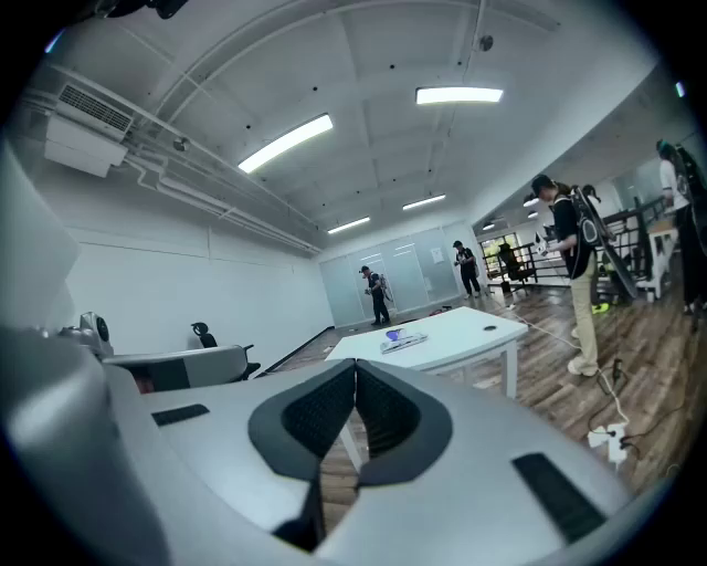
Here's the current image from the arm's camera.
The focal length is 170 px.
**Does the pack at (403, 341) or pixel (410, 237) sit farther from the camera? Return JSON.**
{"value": "pixel (410, 237)"}

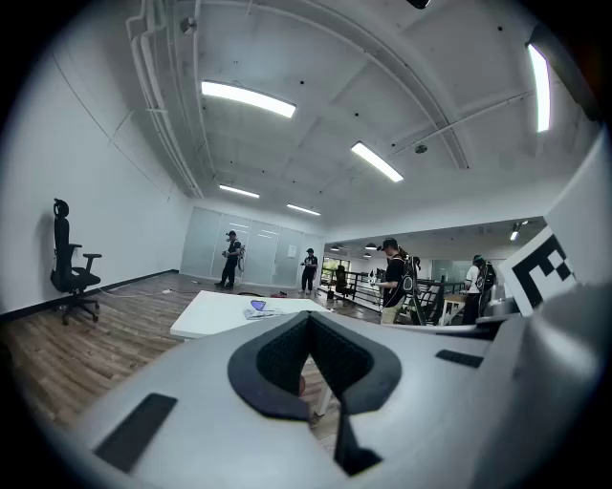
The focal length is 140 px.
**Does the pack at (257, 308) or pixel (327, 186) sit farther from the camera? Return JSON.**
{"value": "pixel (327, 186)"}

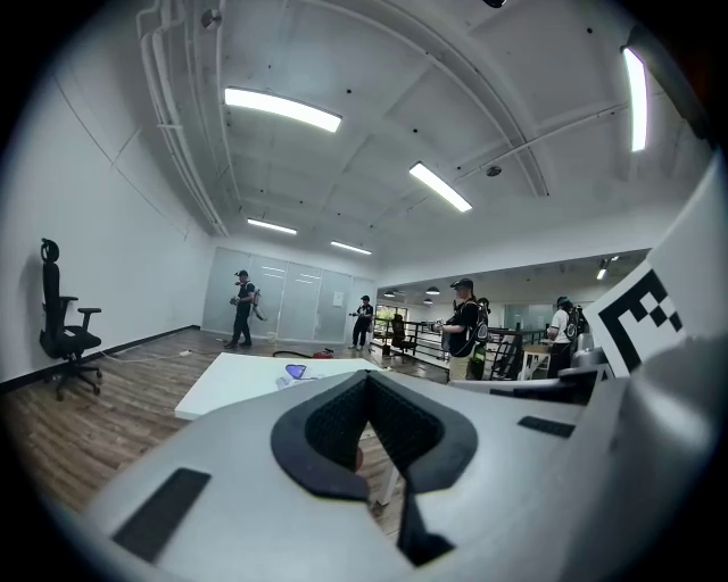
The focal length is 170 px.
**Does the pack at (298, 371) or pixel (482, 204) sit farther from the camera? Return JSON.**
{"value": "pixel (482, 204)"}

